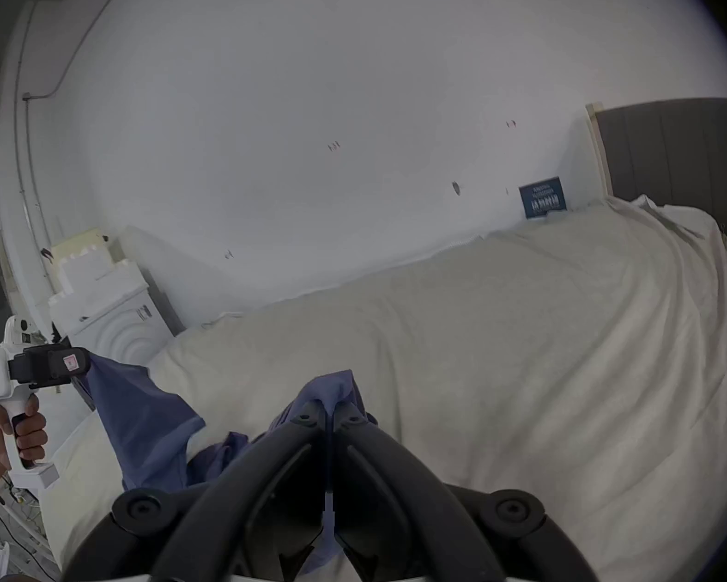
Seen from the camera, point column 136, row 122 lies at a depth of 32.6 inches.
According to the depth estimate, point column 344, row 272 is 39.5 inches from the camera.
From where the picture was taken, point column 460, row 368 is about 13.3 inches away.
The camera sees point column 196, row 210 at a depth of 39.5 inches.
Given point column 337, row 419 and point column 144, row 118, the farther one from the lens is point column 144, row 118.
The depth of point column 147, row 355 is 40.1 inches.
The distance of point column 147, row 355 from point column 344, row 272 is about 43.9 inches.
